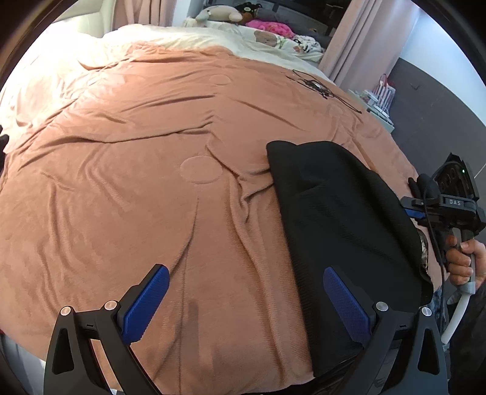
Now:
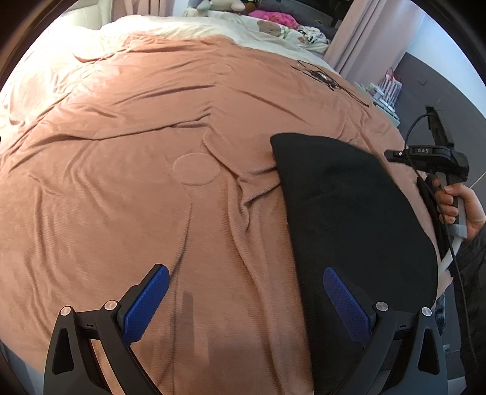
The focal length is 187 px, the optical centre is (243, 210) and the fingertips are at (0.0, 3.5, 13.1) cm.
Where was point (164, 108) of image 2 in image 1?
[170, 116]
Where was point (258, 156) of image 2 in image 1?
[256, 159]
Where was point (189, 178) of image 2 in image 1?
[195, 177]
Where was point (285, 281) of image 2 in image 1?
[282, 265]
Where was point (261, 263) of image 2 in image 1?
[260, 248]
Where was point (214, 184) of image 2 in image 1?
[217, 182]
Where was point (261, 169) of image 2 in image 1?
[258, 170]
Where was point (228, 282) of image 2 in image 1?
[231, 265]
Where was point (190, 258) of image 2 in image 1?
[197, 244]
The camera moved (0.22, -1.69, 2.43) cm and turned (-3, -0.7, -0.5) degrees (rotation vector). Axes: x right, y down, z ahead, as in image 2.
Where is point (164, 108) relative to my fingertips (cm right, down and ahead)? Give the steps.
In image 1: (170, 116)
Lens distortion: too large to triangulate
Estimated depth ≈ 23.5 cm
Right of the camera ≈ -12.1 cm
Down from the camera ≈ -15.4 cm
From the fingertips = (right, down, depth) - fingertips = (-12.1, -15.4, 23.5) - (0.0, 3.5, 13.1) = (-12.1, -18.9, 10.4) cm
If I closed now, would that point be between the fingertips? no
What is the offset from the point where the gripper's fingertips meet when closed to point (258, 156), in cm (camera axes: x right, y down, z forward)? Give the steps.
In image 1: (256, 159)
Lens distortion: small
Without the rotation = (256, 159) rotated by (3, 0.7, 0.5) degrees = (259, 148)
Disparity in y = 148 - 156 = -8 px, too small to triangulate
Estimated depth ≈ 21.8 cm
Right of the camera ≈ 1.8 cm
Down from the camera ≈ -6.5 cm
From the fingertips = (right, down, depth) - fingertips = (1.8, -6.5, 21.8) - (0.0, 3.5, 13.1) = (1.8, -10.0, 8.7) cm
If I closed now, would that point be between the fingertips? no
